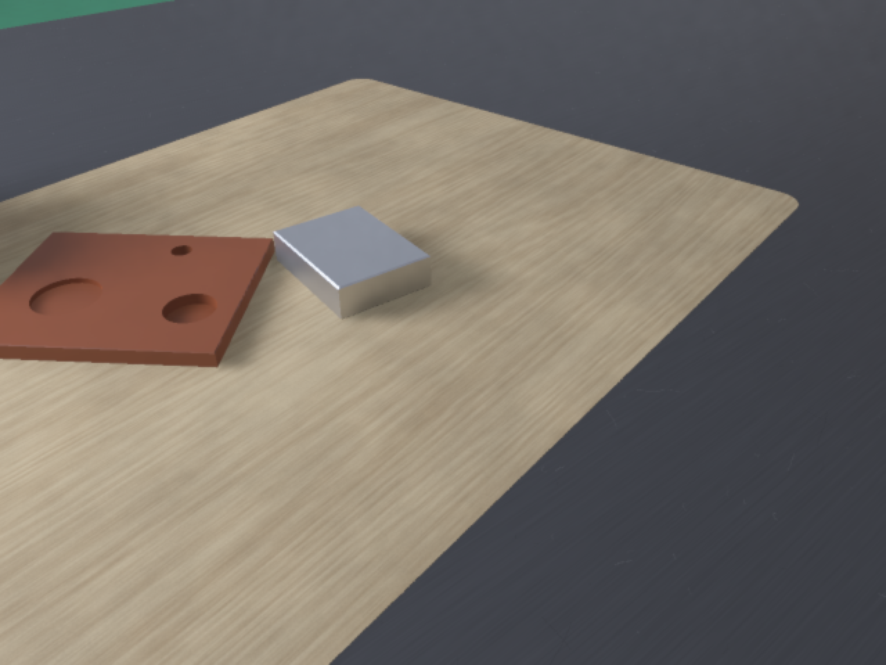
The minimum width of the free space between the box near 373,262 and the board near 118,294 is 0.4 cm.
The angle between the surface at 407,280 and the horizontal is 90°.
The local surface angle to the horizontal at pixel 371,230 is 0°.
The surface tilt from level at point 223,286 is 0°.
